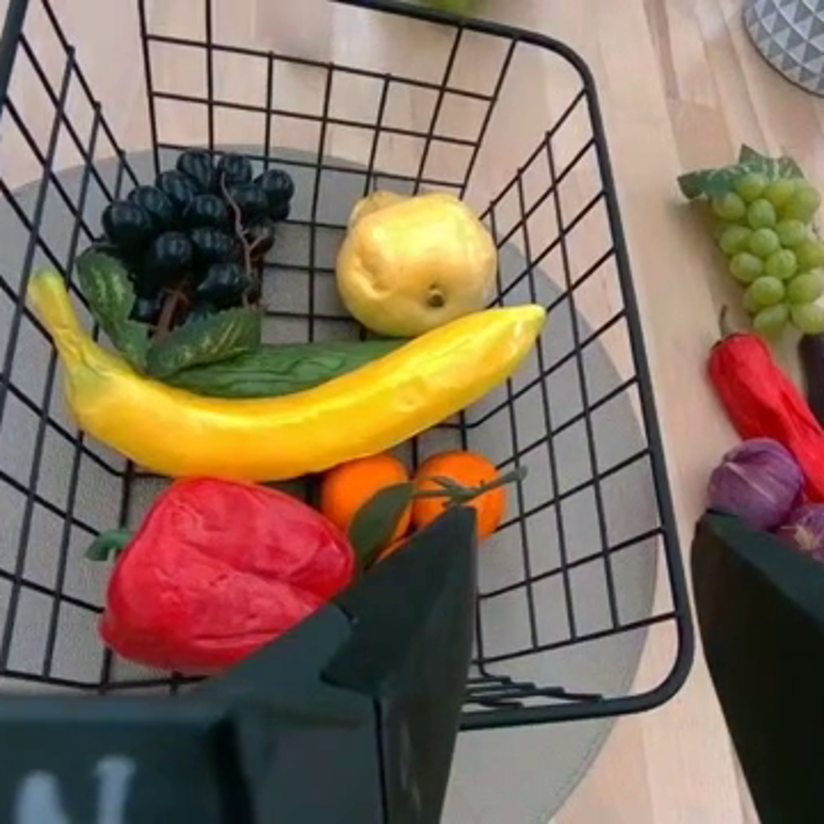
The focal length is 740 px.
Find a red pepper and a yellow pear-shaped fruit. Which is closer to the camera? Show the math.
Red pepper: at (236, 559), depth ≈ 25.4 cm
Yellow pear-shaped fruit: at (415, 259), depth ≈ 33.6 cm
Depths: 25.4 < 33.6
Answer: red pepper
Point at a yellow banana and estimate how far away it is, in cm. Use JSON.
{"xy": [268, 438], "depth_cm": 27.1}
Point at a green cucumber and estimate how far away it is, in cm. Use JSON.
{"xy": [278, 369], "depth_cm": 30.0}
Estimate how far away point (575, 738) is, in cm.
33.5
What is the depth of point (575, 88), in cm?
51.6
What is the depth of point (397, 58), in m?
0.472
